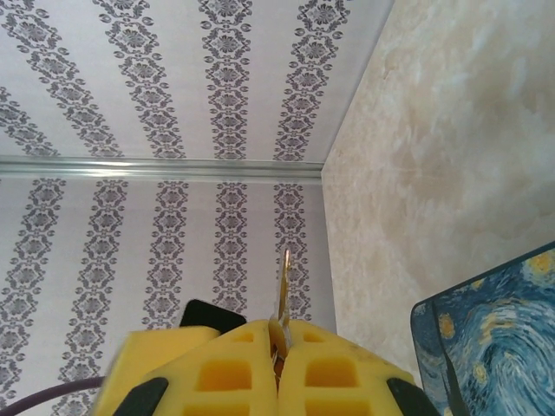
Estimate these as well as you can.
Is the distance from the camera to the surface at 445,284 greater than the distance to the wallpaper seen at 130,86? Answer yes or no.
no
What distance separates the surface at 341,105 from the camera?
62.6 cm
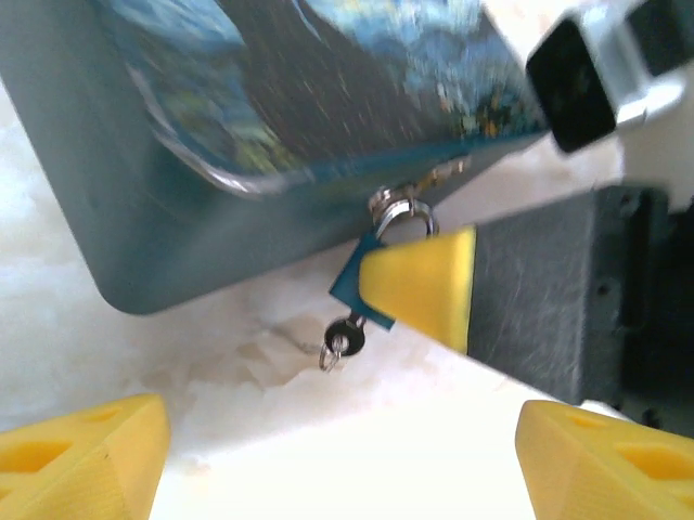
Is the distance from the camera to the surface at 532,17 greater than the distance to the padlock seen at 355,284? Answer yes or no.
yes
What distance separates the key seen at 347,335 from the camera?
13.6 cm
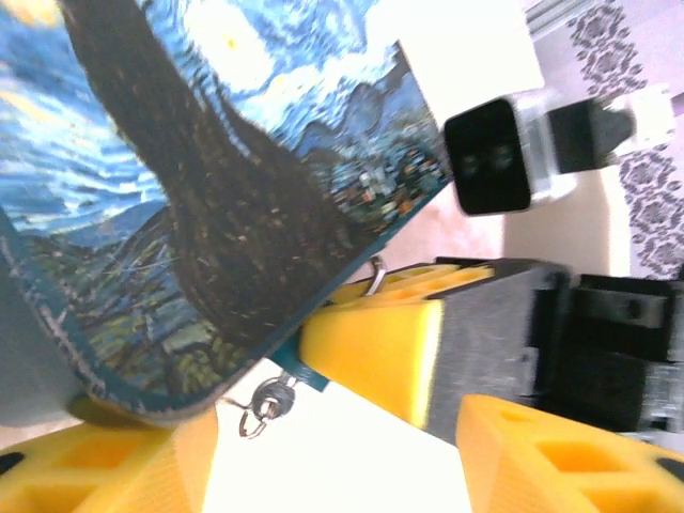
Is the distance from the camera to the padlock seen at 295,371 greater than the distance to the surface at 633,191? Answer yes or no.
no
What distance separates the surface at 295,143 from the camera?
9.6 cm
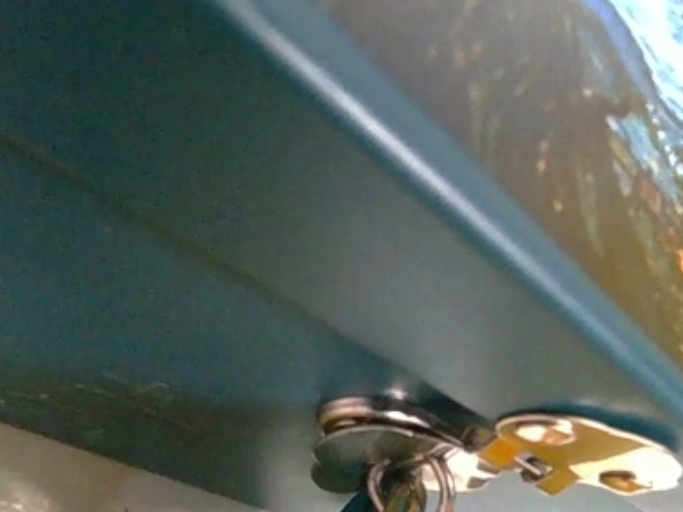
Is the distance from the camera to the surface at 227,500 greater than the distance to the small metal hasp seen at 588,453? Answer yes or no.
yes
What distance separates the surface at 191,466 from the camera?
9.5 cm
